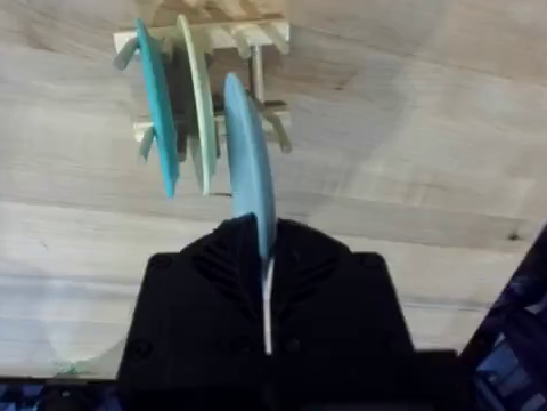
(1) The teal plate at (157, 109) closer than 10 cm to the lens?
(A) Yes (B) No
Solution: B
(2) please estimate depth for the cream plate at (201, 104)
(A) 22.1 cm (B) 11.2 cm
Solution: A
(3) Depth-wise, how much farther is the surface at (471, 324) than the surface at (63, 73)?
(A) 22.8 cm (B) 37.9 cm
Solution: A
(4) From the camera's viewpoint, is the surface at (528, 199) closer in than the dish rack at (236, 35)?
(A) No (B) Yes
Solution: A
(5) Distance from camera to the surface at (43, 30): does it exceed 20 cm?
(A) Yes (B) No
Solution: A
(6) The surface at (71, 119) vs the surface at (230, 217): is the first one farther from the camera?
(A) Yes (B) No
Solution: B
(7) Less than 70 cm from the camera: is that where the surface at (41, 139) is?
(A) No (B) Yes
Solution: B
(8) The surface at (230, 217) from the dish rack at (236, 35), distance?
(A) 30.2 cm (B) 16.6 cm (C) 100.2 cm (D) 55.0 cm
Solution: B
